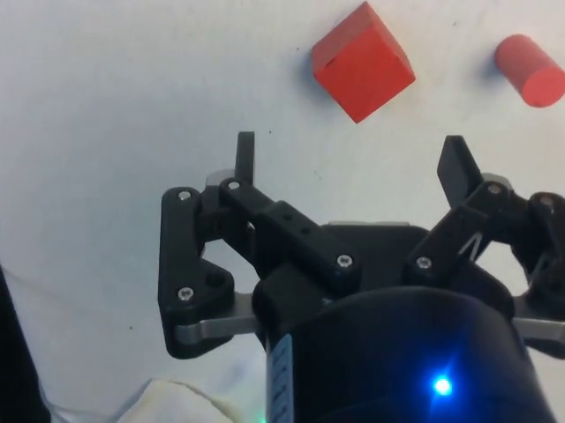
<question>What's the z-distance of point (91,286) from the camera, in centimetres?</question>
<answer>55.2 centimetres</answer>
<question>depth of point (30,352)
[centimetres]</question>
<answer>62.2 centimetres</answer>
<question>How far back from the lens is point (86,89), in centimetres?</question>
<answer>42.0 centimetres</answer>
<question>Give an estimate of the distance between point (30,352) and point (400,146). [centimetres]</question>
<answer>47.7 centimetres</answer>
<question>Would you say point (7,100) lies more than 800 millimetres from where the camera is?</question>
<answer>nope</answer>
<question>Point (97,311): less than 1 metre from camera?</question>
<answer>yep</answer>
